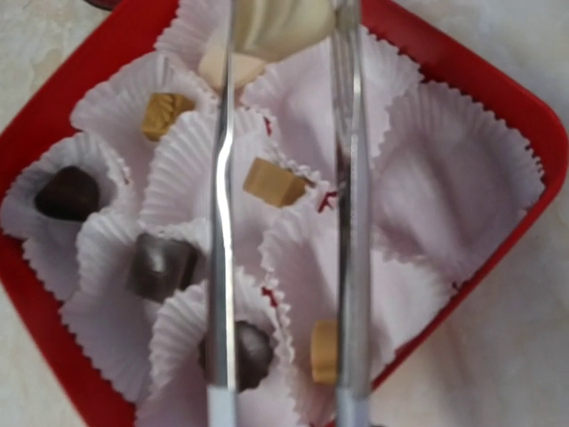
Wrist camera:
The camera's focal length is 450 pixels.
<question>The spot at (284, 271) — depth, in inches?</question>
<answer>6.9 in</answer>
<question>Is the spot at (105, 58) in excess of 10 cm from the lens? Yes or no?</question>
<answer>yes</answer>
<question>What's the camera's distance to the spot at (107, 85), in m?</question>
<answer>0.208 m</answer>
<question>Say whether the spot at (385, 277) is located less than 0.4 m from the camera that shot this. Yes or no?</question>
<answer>yes</answer>
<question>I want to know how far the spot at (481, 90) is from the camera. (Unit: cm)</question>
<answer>15.2 cm</answer>
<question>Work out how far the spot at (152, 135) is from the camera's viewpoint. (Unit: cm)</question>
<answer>21.6 cm</answer>
